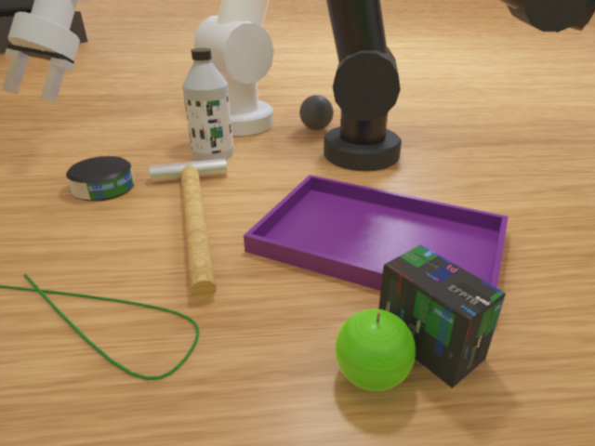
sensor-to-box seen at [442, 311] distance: 34 centimetres
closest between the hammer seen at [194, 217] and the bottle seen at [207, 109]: the hammer
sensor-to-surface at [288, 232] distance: 55 centimetres
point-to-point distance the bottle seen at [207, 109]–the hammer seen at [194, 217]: 23 centimetres
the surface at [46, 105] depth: 101 centimetres
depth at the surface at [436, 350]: 36 centimetres
